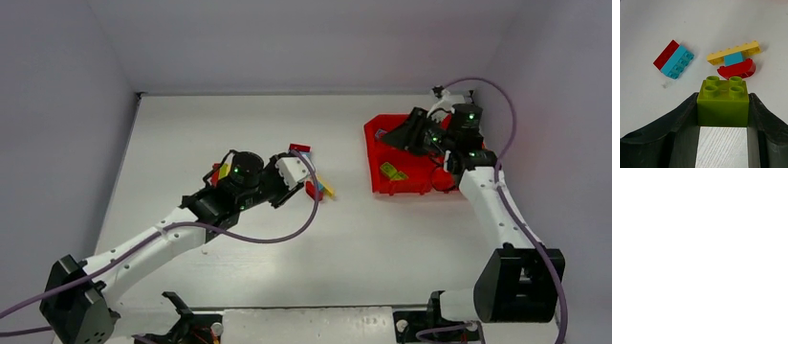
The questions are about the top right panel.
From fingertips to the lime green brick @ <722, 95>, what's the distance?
2.4 cm.
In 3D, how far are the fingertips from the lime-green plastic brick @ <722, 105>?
3.0 cm.
